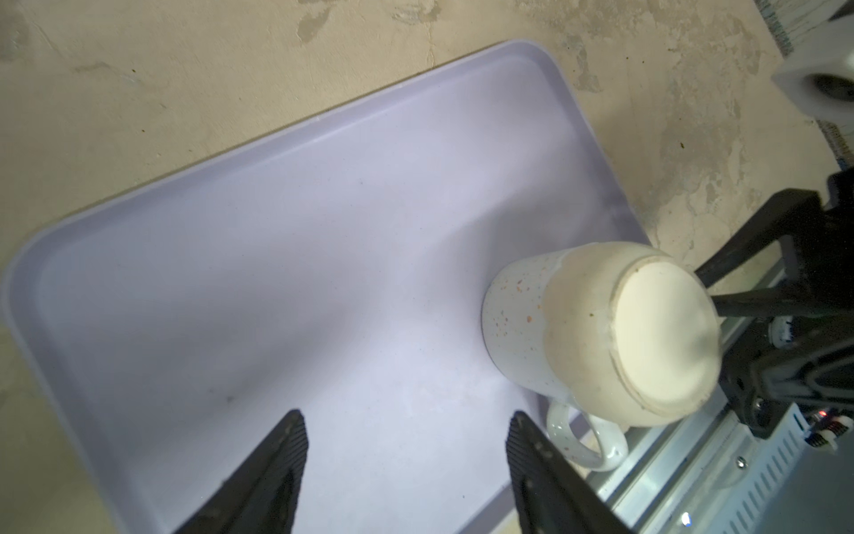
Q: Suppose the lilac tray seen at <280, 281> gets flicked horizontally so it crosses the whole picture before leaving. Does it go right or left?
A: Right.
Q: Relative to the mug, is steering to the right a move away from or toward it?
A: Toward.
